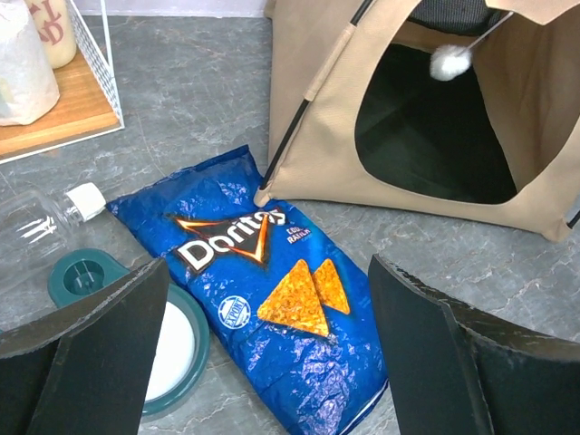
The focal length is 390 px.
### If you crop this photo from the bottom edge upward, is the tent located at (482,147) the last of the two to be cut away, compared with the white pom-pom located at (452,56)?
No.

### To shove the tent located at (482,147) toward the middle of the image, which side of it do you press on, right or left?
Right.

